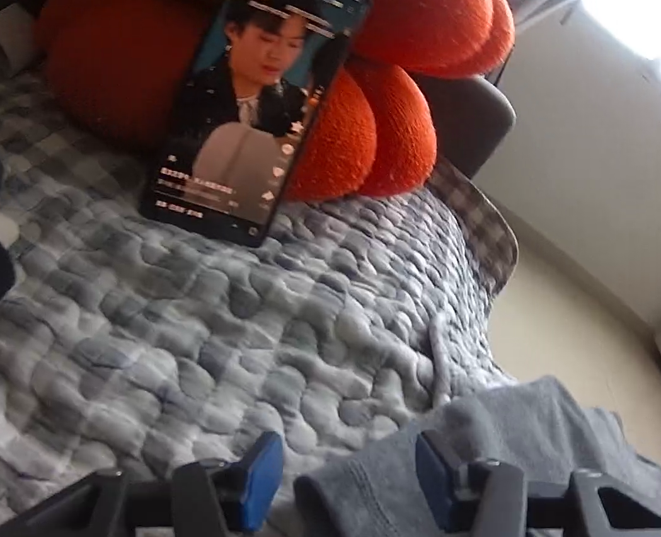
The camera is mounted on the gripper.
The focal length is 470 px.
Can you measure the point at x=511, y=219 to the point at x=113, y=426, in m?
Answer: 2.18 m
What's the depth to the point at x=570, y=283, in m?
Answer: 2.06 m
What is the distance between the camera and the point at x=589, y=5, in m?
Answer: 1.61 m
